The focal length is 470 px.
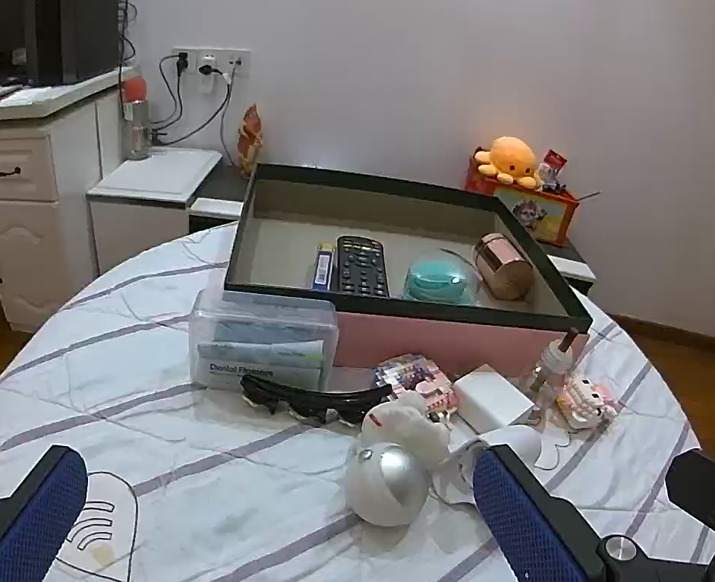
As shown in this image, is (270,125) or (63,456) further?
(270,125)

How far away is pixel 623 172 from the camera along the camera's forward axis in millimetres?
1480

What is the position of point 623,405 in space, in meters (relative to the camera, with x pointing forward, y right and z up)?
(0.344, 0.231, -0.091)

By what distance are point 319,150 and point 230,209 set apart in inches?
16.15

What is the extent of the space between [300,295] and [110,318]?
15.1cm

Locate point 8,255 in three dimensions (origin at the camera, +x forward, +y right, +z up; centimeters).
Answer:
(102.2, -94.7, 11.1)

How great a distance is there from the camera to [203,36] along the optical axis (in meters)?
1.23

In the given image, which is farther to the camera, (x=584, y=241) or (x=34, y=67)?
(x=584, y=241)

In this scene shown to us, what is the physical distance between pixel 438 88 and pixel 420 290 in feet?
3.81

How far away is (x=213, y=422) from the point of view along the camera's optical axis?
26.2 centimetres

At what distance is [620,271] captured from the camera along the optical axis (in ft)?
5.58

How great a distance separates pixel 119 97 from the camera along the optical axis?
3.877 feet

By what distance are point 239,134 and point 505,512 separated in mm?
1385

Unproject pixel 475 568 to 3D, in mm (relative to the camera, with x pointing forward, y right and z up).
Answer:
(214, 69, -145)

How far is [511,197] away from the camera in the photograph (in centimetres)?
131.1

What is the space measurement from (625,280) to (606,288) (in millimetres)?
92

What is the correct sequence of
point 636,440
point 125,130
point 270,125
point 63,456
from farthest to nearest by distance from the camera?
point 270,125, point 125,130, point 636,440, point 63,456

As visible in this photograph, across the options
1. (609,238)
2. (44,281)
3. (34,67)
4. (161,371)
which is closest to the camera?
(161,371)

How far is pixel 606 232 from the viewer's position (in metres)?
1.61

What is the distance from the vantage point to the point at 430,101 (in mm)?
1368

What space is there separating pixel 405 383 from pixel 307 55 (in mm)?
1258

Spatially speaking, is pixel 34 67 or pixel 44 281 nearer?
pixel 34 67

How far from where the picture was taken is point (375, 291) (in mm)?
375
